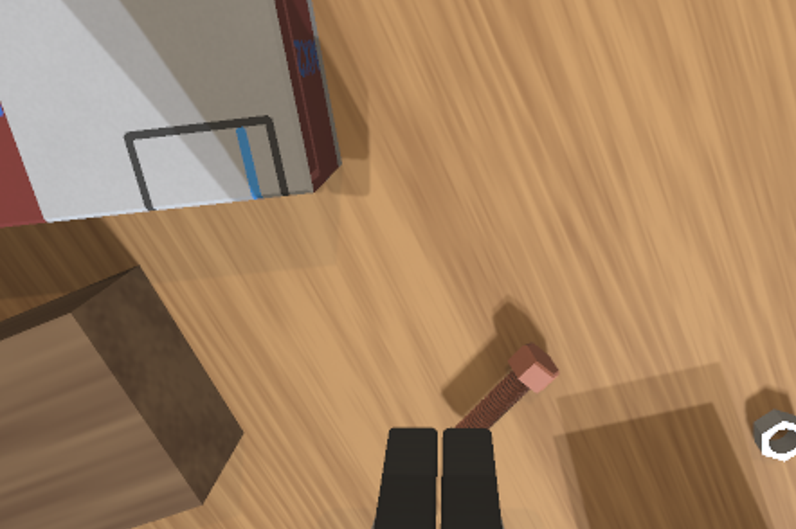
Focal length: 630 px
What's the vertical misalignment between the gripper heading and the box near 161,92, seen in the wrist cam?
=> Up: 5.9 centimetres.
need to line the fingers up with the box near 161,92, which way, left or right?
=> Left.
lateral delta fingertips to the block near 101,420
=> Left: 6.5 centimetres.
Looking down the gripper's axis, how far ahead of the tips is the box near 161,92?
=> 1.4 centimetres.
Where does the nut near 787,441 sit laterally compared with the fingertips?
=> Right: 8.0 centimetres.
